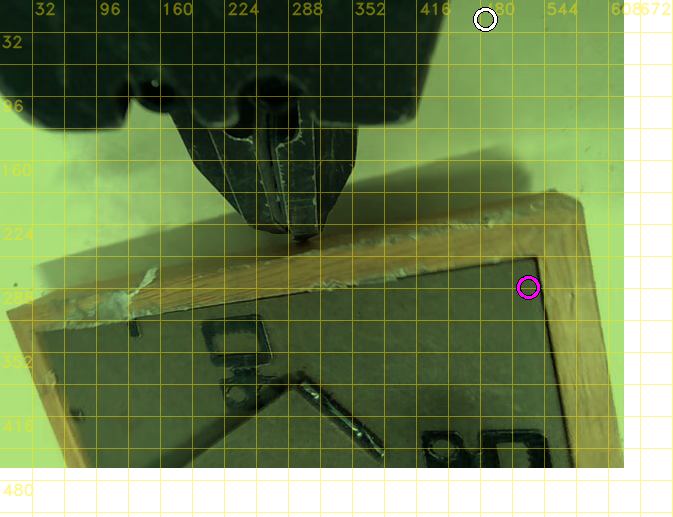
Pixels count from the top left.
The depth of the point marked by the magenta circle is 8cm.
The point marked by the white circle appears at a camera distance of 9cm.
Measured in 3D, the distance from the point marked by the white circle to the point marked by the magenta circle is 6cm.
